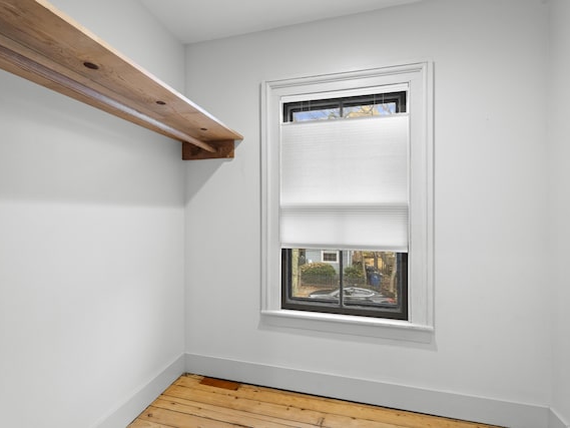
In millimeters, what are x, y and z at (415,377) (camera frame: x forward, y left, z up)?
(2021, -830, -1044)

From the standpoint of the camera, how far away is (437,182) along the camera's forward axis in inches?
78.5

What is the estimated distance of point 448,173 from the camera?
1.98 metres

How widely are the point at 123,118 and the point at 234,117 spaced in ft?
2.64

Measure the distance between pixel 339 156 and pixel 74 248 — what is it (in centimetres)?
165

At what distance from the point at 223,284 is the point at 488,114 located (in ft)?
6.85

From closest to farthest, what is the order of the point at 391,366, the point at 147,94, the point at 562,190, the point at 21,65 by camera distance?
the point at 21,65 < the point at 147,94 < the point at 562,190 < the point at 391,366

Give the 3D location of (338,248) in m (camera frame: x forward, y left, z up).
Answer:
(2.18, -0.37, -0.24)

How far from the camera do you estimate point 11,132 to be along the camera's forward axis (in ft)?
4.03

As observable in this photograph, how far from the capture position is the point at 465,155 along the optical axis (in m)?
1.95

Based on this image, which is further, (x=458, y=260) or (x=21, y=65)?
(x=458, y=260)

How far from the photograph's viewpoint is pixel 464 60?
1.95 metres

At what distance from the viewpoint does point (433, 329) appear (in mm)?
1980

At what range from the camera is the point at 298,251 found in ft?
7.80

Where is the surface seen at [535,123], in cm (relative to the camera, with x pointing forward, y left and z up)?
(185, -145, 52)

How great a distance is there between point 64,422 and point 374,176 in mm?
2154

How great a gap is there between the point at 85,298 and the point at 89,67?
109 cm

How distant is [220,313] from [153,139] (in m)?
1.35

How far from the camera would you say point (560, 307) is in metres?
1.75

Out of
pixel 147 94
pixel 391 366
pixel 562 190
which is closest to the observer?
pixel 147 94

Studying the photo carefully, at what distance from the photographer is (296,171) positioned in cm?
227

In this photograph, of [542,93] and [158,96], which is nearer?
[158,96]

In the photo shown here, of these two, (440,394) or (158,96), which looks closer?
(158,96)
